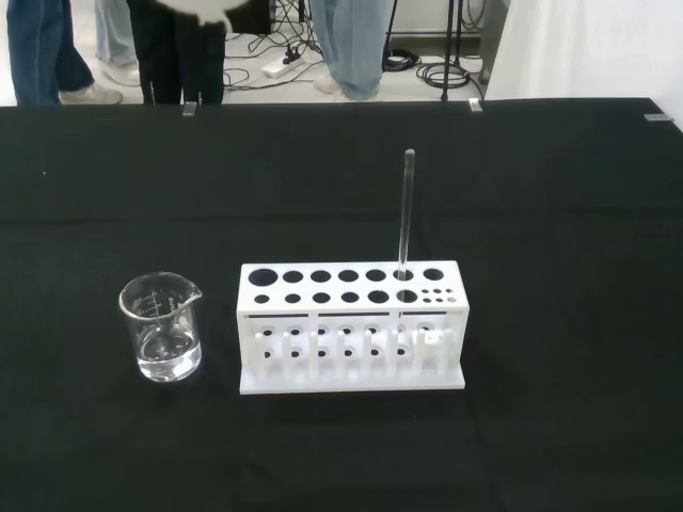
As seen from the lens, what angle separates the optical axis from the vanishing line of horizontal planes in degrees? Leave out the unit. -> 40
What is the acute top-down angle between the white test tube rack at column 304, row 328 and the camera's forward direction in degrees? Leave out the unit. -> 87
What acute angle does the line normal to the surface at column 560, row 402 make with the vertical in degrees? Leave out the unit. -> 0
